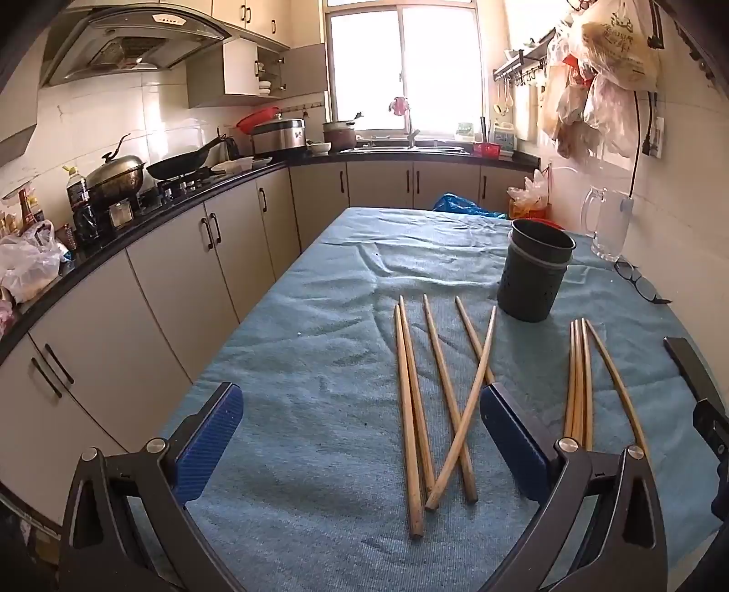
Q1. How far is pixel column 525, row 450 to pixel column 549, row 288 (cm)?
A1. 25.7 centimetres.

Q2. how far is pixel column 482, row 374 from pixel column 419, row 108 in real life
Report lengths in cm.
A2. 207.5 centimetres.

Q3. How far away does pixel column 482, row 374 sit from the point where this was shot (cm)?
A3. 22.7 centimetres.

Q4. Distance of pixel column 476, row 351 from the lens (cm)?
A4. 25.5 centimetres.

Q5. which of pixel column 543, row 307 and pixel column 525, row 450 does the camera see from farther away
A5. Pixel column 543, row 307.

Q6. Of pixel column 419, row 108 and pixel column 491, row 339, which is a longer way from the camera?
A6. Pixel column 419, row 108.

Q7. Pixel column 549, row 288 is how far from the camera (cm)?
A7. 26.1 centimetres.

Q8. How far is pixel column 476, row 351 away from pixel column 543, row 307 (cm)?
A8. 10.9 centimetres.

